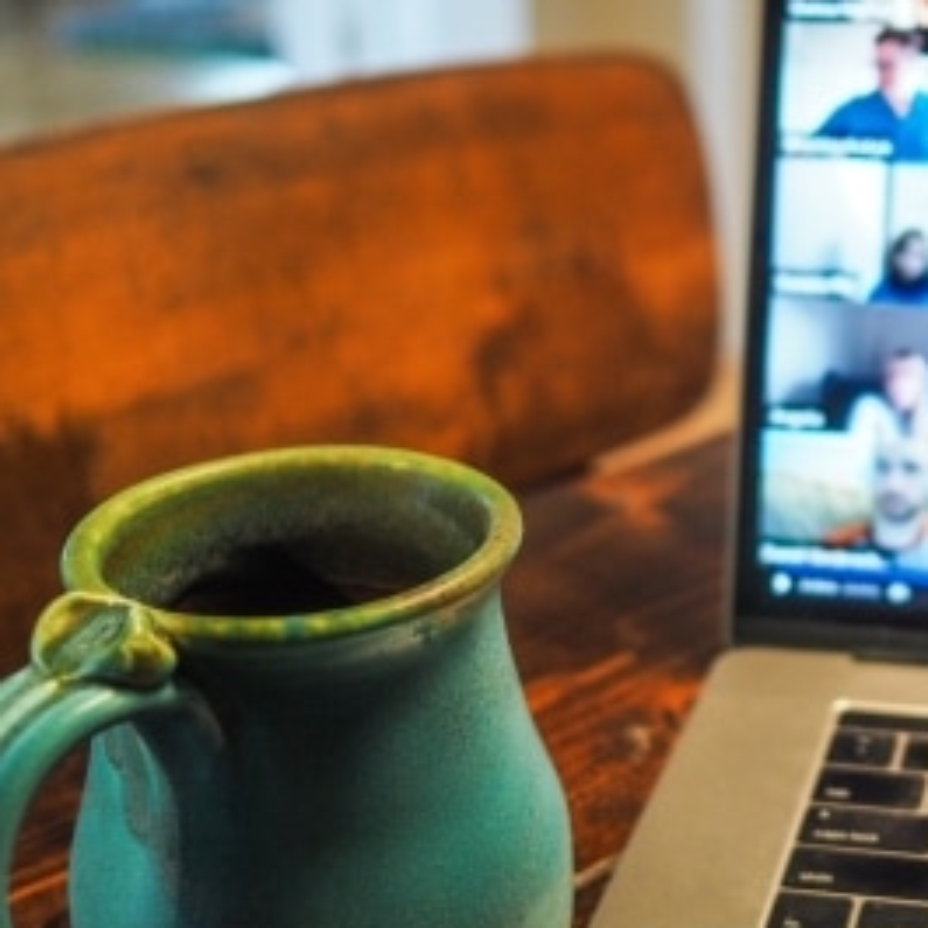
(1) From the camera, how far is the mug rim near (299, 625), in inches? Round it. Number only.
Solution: 21
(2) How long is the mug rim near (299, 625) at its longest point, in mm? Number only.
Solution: 84
